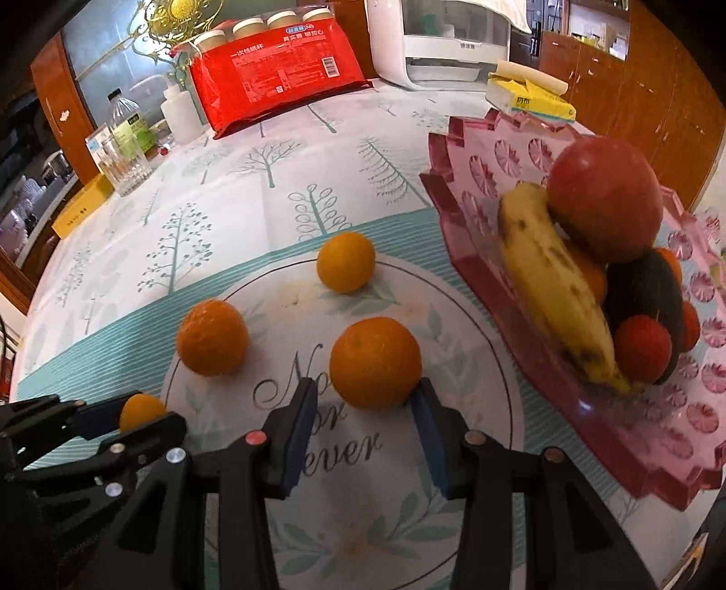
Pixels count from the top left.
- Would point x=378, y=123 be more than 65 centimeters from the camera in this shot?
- no
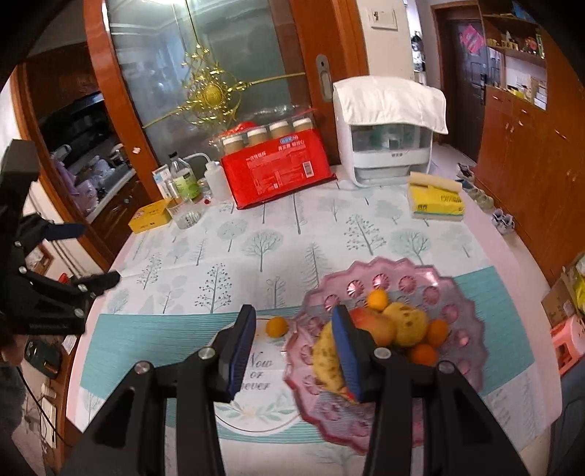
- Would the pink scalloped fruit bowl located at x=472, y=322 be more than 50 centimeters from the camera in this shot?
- no
